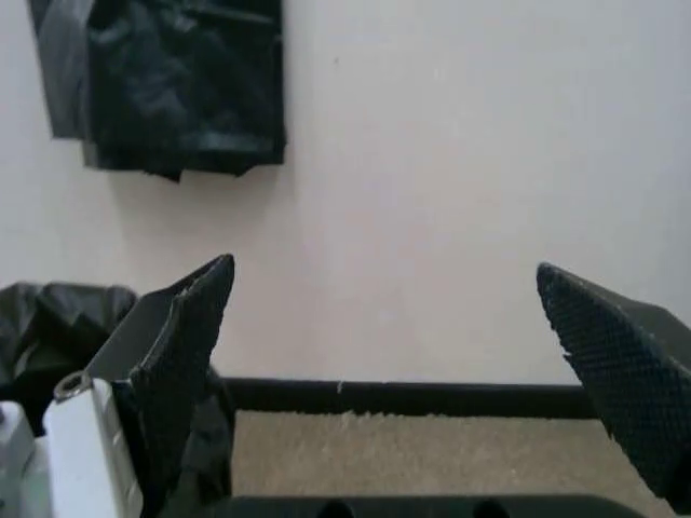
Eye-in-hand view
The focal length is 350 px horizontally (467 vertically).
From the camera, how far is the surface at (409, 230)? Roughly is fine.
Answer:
about 0.52 m
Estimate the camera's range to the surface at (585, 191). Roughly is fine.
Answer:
about 0.49 m
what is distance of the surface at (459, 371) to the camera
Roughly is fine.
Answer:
about 0.61 m
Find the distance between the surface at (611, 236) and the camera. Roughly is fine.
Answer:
about 0.51 m
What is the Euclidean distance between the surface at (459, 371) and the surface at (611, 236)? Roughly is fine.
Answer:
about 0.28 m
